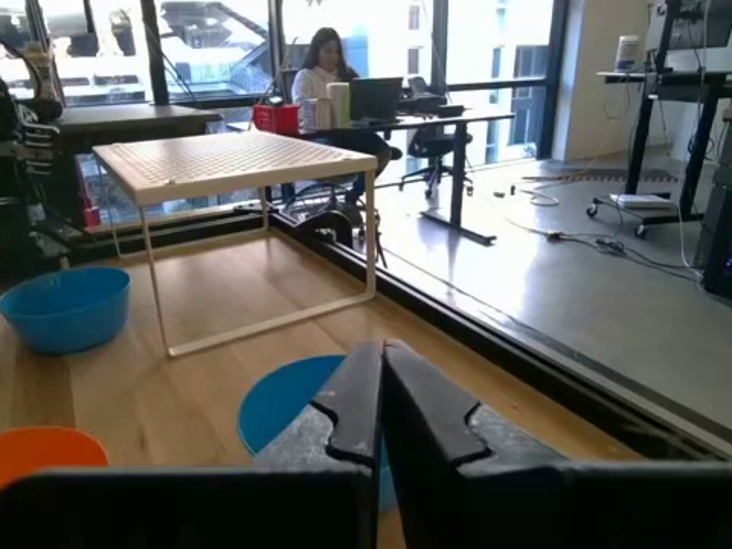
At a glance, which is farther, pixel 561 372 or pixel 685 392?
pixel 685 392

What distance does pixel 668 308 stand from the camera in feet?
7.259

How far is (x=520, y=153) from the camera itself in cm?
481.8

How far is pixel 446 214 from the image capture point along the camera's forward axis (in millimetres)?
3569

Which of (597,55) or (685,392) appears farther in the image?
(597,55)

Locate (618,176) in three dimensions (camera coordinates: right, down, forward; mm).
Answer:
(2054, -804, 4222)

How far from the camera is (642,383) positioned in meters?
1.723

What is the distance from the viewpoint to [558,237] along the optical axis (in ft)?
10.037

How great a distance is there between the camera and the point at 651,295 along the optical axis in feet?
7.684

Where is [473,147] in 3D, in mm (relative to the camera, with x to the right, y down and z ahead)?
(954, -1140, 4571)

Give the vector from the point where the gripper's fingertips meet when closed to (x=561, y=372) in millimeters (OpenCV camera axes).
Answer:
(144, 55, 280)

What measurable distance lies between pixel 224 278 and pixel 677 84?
9.805ft

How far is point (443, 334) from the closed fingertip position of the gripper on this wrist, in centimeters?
37.2

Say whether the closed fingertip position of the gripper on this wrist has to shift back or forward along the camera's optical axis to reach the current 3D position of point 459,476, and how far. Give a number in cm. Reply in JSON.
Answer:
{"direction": "back", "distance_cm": 5.0}

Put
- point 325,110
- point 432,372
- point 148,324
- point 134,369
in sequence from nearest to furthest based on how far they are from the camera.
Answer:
point 432,372, point 134,369, point 148,324, point 325,110

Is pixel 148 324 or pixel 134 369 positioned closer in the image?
pixel 134 369

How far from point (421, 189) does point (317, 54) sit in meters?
1.239

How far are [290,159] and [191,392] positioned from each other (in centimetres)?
23.5

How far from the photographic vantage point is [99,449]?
10.63 inches

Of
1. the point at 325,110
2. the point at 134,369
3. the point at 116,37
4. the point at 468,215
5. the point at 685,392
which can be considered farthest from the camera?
the point at 468,215

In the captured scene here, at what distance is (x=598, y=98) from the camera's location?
4.606m

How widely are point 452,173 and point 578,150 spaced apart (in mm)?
2127

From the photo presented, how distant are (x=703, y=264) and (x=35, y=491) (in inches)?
115.41

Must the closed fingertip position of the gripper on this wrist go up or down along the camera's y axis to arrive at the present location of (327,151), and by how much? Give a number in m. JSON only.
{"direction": "up", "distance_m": 0.148}

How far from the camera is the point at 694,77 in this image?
275.0 centimetres

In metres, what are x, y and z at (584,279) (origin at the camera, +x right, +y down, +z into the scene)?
(1.055, 0.026, 2.494)

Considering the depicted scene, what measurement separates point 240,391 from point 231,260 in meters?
0.303
